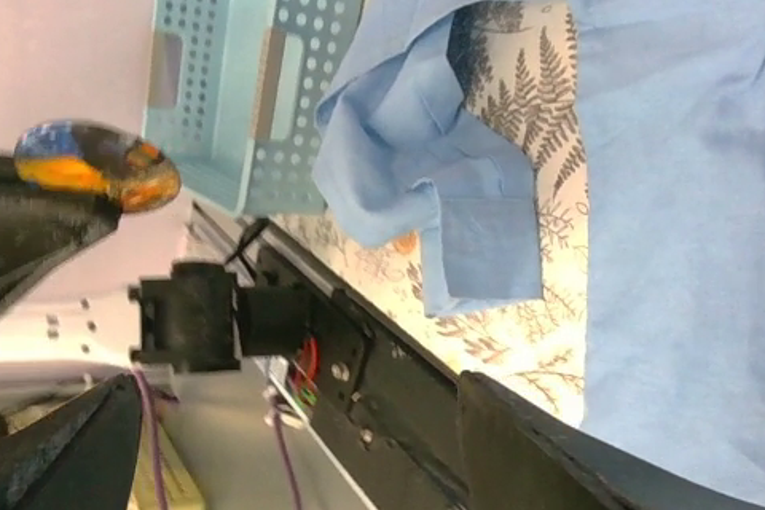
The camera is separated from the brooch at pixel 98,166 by 19 cm.
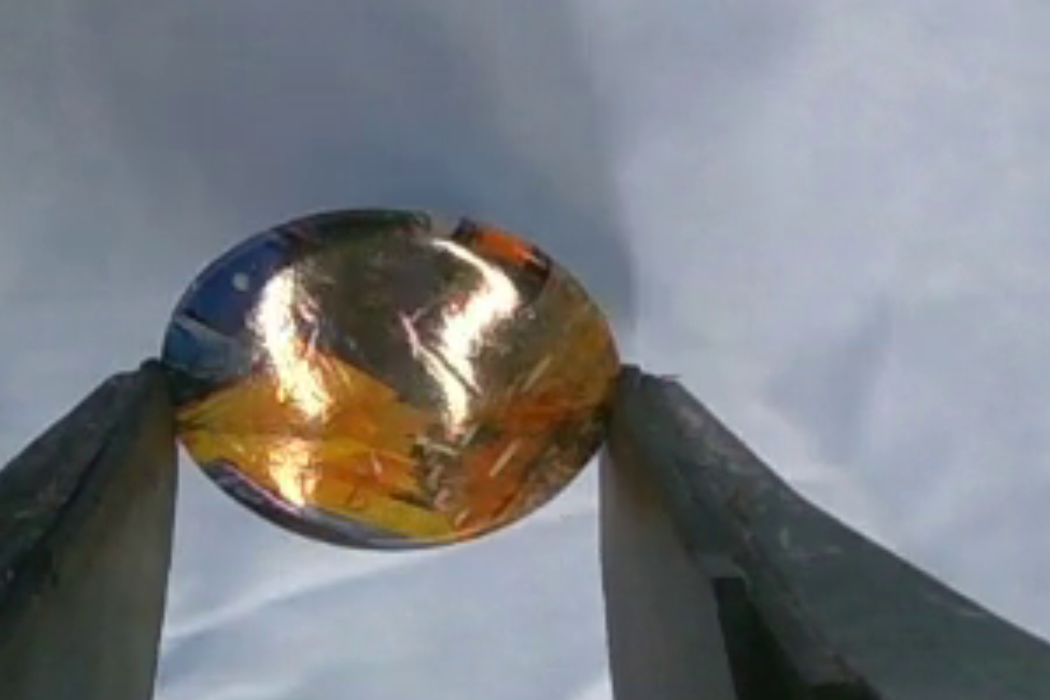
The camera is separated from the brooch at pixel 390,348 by 14 cm.
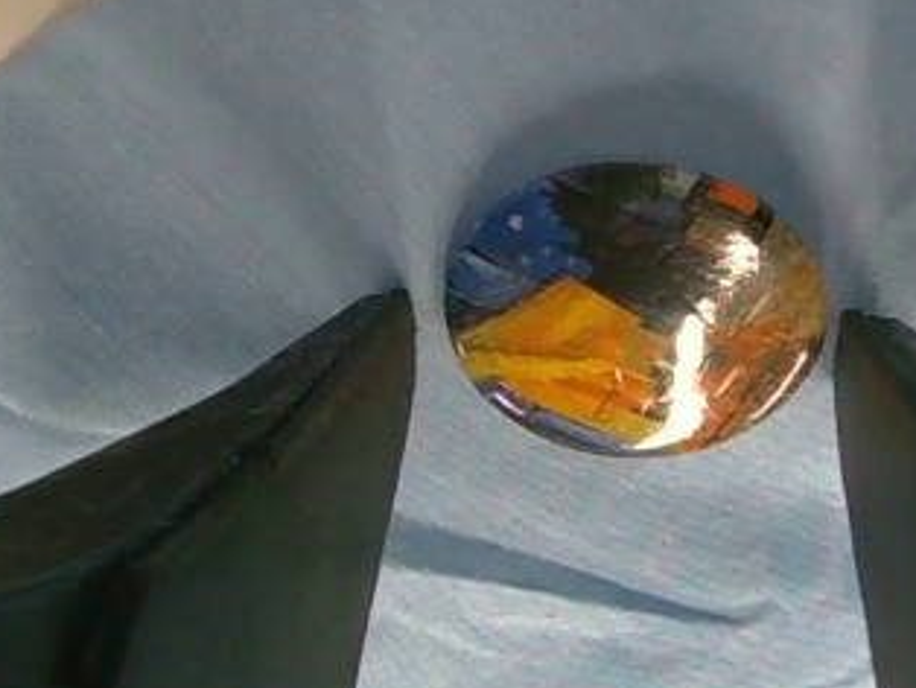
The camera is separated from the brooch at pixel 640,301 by 14 cm.
